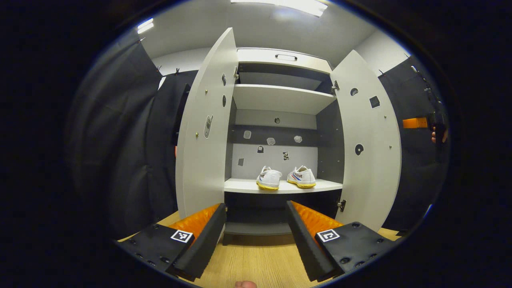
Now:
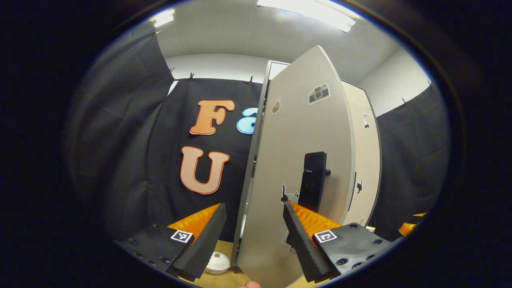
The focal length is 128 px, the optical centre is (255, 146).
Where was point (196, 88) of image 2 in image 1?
[182, 80]
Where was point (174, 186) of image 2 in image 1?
[171, 168]
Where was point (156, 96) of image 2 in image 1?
[148, 91]
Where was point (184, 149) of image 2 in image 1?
hidden
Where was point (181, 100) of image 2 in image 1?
[170, 92]
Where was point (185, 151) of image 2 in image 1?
hidden
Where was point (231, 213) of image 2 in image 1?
hidden
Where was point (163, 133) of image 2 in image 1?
[158, 123]
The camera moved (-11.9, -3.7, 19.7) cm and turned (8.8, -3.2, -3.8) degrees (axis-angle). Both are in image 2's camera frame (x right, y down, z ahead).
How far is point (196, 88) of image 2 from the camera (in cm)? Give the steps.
In image 1: (182, 80)
Lens distortion: too large to triangulate
Depth by eye ≈ 91.6 cm
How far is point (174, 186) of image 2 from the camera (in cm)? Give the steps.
In image 1: (171, 168)
Lens distortion: too large to triangulate
Depth by eye ≈ 70.8 cm
